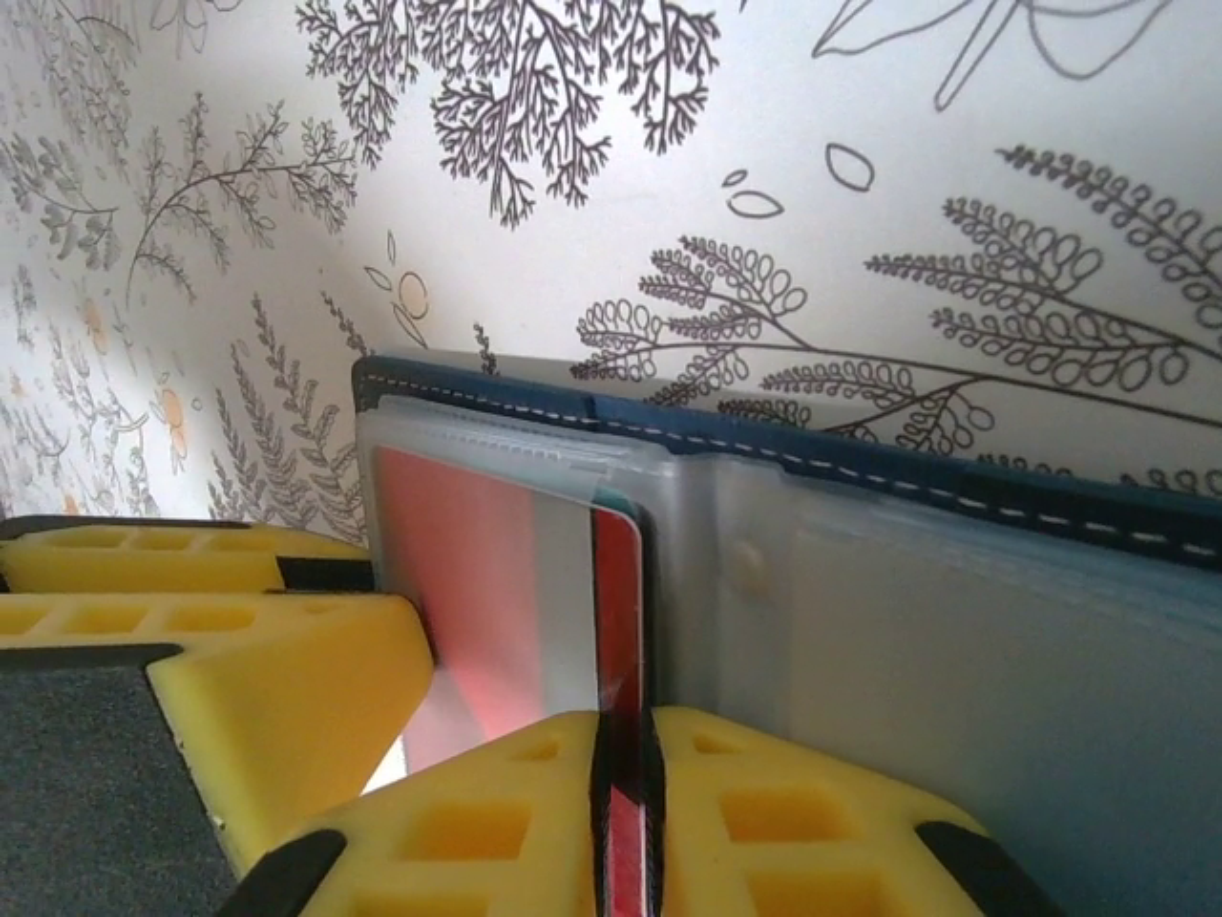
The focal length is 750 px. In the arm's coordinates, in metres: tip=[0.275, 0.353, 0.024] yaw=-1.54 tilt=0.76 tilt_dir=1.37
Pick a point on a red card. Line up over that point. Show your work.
Red card: pixel (615, 612)
Going straight down, the gripper lands at: (626, 742)
Gap right in the image ≈ 0.000 m
Gap up in the image ≈ 0.018 m
Image right, in the arm's axes = (cos(yaw), sin(yaw)) = (cos(-1.54), sin(-1.54)) = (0.031, -1.000)
Image up, in the arm's axes = (-sin(yaw), cos(yaw)) = (1.000, 0.031)
Move = gap right × image right + gap up × image up = 0.000 × (0.031, -1.000) + 0.018 × (1.000, 0.031) = (0.018, 0.001) m
Target = tip + move = (0.275, 0.353) + (0.018, 0.001) = (0.293, 0.354) m
Length of the move = √(0.018² + 0.001²) = 0.018 m
Lined up already (within 0.02 m)? 0.018 < 0.02, so yes
